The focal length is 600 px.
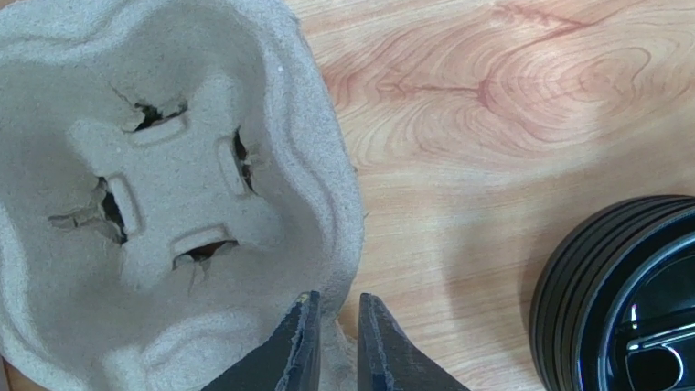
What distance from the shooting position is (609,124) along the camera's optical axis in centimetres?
22.1

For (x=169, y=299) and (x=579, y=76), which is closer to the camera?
(x=169, y=299)

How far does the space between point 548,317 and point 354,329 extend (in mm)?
72

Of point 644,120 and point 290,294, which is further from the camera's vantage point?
point 644,120

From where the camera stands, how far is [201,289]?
0.17 meters

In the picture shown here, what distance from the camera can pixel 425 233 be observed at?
0.730 feet

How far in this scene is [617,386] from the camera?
0.17 meters

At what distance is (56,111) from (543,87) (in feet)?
0.54

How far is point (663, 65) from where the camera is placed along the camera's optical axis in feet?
0.72

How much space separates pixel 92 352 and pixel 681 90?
218mm

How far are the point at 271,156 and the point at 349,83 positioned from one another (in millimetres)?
71

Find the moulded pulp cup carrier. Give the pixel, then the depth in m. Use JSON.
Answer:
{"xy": [141, 177], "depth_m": 0.191}

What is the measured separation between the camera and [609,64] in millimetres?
220

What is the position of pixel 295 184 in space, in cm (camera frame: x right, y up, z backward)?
(-1.3, 0.3, -15.4)

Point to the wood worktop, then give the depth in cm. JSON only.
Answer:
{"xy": [518, 67], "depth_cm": 22.0}

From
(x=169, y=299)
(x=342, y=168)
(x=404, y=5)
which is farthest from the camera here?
(x=404, y=5)

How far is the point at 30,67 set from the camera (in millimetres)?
151

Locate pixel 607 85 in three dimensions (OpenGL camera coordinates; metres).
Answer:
(0.095, 0.040, -0.220)

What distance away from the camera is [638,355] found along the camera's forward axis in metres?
0.17
